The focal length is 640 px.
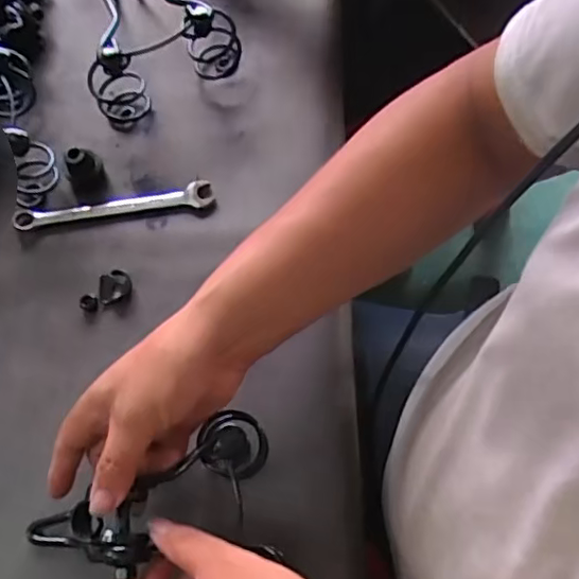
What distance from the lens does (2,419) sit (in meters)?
0.47

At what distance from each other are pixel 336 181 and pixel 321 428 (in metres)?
0.19

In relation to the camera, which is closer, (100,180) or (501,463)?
(501,463)

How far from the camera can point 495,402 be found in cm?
33.3

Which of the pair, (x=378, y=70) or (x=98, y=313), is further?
(x=378, y=70)

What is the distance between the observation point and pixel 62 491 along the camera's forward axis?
1.367 ft

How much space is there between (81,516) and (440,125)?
31.7 cm

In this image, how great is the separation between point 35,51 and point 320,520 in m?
0.47

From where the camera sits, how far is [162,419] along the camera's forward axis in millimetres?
367

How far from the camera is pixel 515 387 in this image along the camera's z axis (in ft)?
1.03

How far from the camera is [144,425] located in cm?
36.4

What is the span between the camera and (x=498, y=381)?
0.33m

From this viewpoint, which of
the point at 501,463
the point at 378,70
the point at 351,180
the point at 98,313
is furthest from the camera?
the point at 378,70

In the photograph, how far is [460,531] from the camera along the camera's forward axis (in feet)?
1.17

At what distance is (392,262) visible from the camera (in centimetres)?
42.0

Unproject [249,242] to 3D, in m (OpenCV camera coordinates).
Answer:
(-0.025, -0.028, 0.395)

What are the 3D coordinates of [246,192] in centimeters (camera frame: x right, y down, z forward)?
(-3.6, -7.8, 53.2)

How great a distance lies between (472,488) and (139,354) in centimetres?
20.7

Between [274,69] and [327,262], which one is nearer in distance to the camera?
[327,262]

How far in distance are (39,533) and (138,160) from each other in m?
0.31

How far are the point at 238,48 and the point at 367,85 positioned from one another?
38.7cm

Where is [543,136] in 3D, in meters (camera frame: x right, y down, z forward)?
(0.130, -0.078, 0.340)

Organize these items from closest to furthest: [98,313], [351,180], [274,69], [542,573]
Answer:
[542,573] < [351,180] < [98,313] < [274,69]
